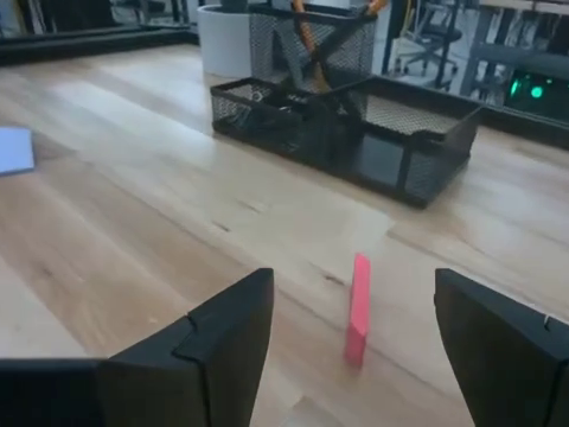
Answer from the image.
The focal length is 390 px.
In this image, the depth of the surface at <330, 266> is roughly 20.6 centimetres.
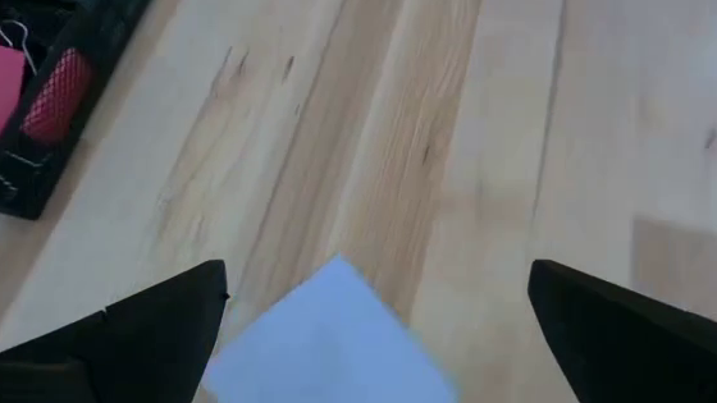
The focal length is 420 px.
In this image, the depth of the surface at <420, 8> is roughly 24.1 centimetres.
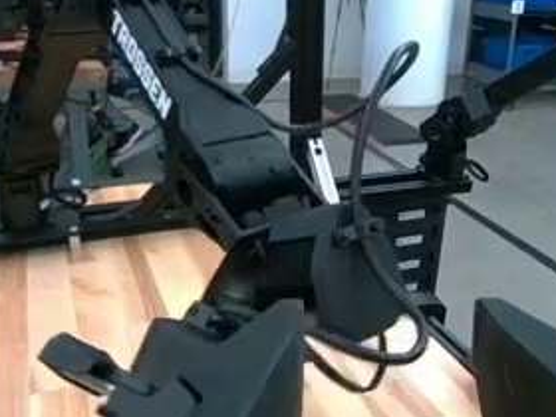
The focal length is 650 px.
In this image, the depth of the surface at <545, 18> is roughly 452.2 centimetres.
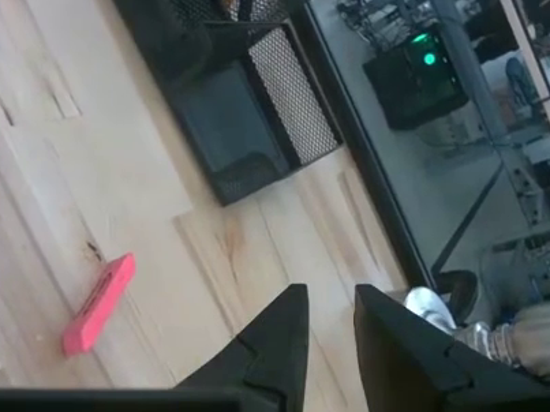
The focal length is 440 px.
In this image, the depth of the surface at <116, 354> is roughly 21.3 centimetres.
